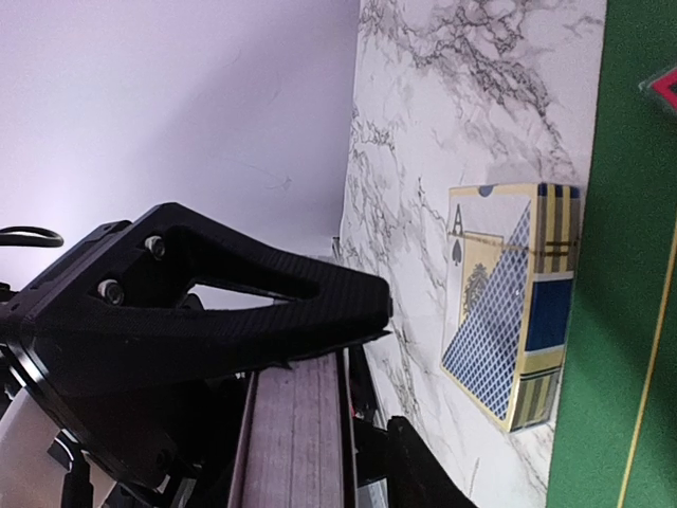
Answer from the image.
**what is distance of the spot at (98, 357) to the camera**
Roughly 7.4 cm.

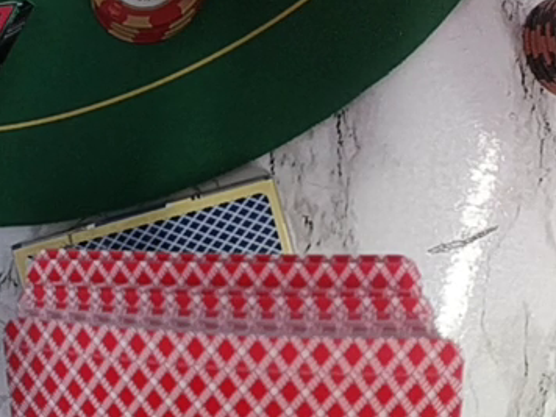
**what is distance of the spot at (459, 116) to the camera**
Roughly 18.1 cm.

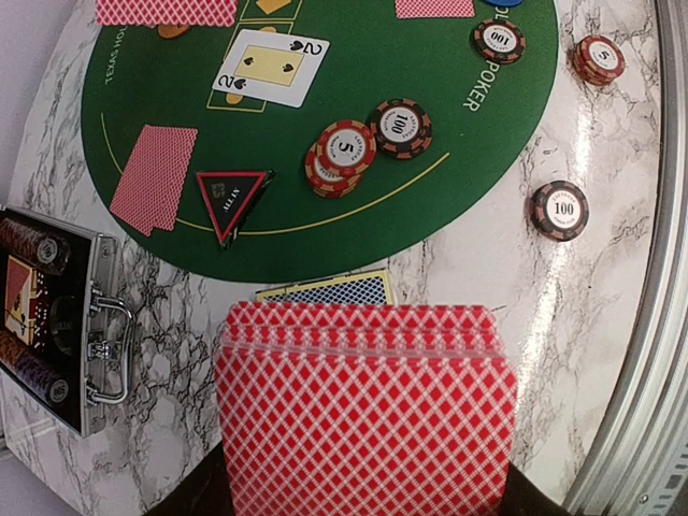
**what is distance of the spot at (585, 450) to the camera**
Roughly 21.8 cm.

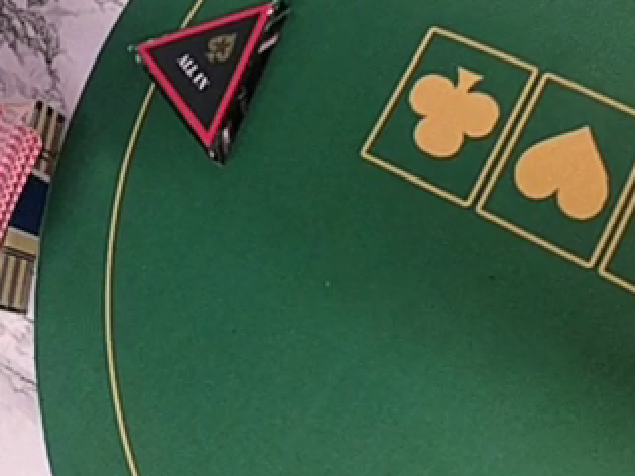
**what is distance of the spot at (115, 228) to the camera**
Roughly 26.7 cm.

